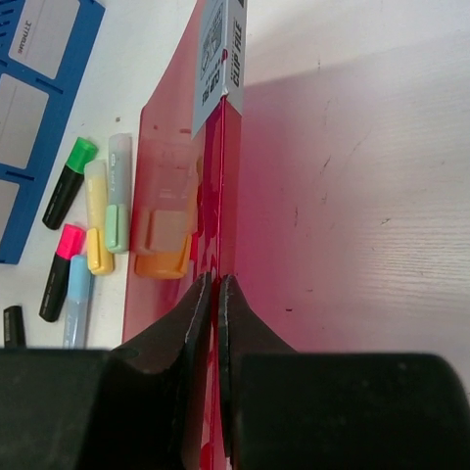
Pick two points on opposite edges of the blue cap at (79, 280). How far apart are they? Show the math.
Real span: about 4.5 cm
Edges: (78, 301), (82, 256)
Span in pixels = sqrt((82 - 78)^2 + (301 - 256)^2) = 45 px
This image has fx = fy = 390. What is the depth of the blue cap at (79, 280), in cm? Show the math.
Distance = focal length * real span / span in pixels = 390 * 4.5 / 45 = 39.0 cm
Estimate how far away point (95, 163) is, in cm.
40.1
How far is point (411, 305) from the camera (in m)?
0.240
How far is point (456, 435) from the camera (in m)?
0.031
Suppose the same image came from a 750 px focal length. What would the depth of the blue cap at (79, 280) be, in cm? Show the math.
Distance = focal length * real span / span in pixels = 750 * 4.5 / 45 = 75.0 cm
